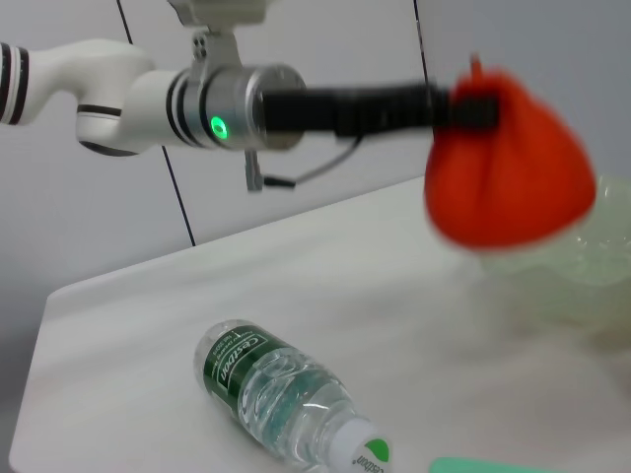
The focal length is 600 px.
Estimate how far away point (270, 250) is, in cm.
76.7
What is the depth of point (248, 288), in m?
0.660
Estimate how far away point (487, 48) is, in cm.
76.3
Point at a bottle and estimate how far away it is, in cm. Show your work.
Position in the image: (290, 403)
Opposite edges: (260, 443), (326, 369)
Size in pixels = √((326 − 260)² + (443 − 369)²) = 99 px
True size ≈ 6.0 cm
Depth = focal length × true size / size in pixels = 600 × 6.0 / 99 = 36.4 cm
